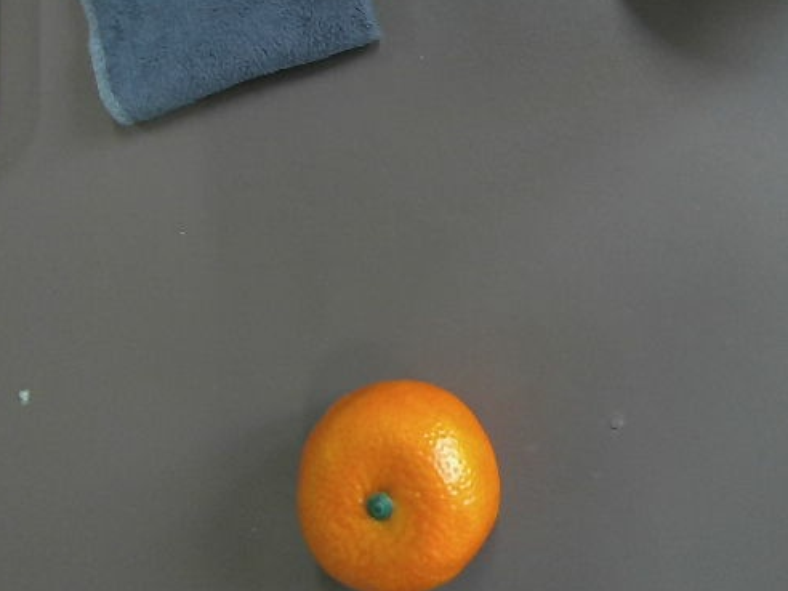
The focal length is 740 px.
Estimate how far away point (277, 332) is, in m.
0.31
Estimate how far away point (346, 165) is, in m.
0.32
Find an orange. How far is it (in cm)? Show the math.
Pixel: (399, 486)
Edges: (298, 486), (498, 486)
Apparent size = 498 - 298 = 200 px
True size ≈ 6.9 cm
Depth = focal length × true size / apparent size = 740 × 6.9 / 200 = 25.5 cm
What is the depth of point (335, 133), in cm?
32.1
